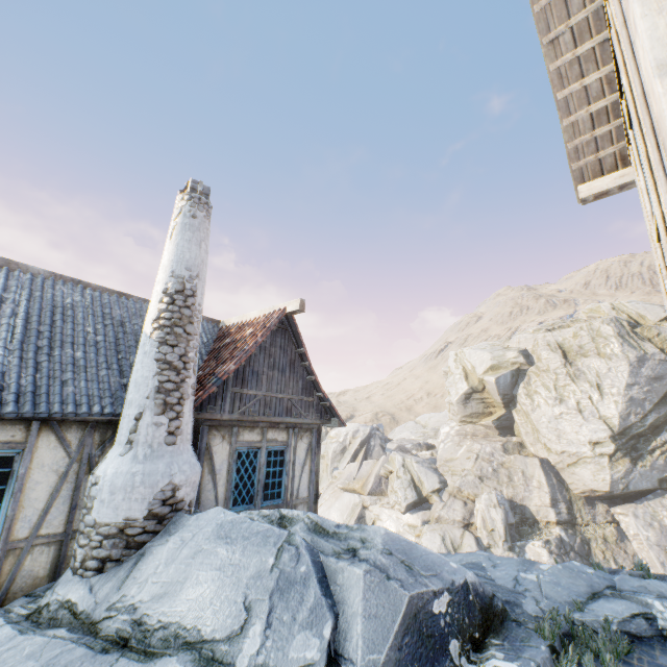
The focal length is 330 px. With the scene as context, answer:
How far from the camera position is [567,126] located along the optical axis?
5.50m

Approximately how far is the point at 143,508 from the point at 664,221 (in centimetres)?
699

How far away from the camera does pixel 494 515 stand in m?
24.5

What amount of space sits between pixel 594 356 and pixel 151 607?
34105 millimetres

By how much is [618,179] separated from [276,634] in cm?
802

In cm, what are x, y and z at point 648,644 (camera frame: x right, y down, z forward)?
(482, 476, 510)

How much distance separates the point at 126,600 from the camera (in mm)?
4371

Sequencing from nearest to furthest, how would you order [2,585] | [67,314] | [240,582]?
[240,582] < [2,585] < [67,314]

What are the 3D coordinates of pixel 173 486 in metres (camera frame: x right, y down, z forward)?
(-2.66, 2.54, 5.55)

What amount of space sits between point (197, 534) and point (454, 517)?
26.7m

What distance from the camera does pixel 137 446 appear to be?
558 cm

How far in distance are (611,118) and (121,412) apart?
9.50 metres

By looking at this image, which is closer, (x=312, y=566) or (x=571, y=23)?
(x=312, y=566)

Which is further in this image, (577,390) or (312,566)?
(577,390)

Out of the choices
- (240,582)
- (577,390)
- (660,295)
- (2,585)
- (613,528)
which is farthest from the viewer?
(660,295)

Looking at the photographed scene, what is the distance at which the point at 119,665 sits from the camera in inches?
141

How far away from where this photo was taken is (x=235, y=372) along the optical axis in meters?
7.60

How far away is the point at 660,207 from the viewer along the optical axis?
8.09 ft

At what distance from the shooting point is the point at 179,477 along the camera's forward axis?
5668mm

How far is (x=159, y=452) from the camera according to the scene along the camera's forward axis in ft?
18.6

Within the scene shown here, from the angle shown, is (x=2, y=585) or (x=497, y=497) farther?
(x=497, y=497)

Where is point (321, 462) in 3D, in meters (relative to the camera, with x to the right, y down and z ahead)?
(-1.33, 14.28, 37.00)

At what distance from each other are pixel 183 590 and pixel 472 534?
26.3m
